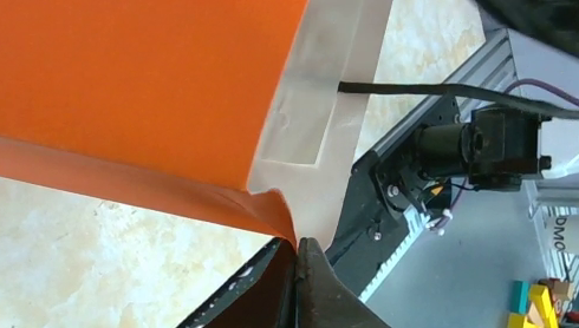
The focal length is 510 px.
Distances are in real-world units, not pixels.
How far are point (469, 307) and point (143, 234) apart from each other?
0.514 meters

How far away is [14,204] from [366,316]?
0.924 ft

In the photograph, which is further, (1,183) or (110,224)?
(110,224)

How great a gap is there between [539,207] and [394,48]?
0.487m

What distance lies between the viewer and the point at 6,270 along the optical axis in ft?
0.992

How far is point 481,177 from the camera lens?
0.530m

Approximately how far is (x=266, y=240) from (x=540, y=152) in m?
0.278

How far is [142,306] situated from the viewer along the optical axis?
0.364m

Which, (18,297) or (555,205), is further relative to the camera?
(555,205)

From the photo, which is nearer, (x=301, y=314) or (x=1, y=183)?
(x=301, y=314)

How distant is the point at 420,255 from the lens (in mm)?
614

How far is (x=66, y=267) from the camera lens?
1.072 ft

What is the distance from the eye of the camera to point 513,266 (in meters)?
0.807

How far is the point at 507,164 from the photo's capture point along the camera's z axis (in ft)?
1.642

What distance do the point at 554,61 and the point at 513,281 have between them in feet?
1.151

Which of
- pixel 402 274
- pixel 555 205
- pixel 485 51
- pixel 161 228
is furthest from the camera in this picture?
pixel 555 205

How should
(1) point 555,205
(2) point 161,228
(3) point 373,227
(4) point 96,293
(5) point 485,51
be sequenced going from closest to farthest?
(4) point 96,293
(2) point 161,228
(3) point 373,227
(5) point 485,51
(1) point 555,205

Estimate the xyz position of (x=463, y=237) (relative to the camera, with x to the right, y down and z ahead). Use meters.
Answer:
(0.239, 0.101, 0.692)

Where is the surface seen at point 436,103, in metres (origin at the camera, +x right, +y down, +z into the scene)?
(0.185, -0.076, 0.640)

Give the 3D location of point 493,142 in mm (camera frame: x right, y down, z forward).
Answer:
(207, -22, 514)

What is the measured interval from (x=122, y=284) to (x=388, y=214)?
0.311 metres

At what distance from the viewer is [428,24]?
2.101ft

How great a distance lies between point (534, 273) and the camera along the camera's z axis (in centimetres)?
87.2
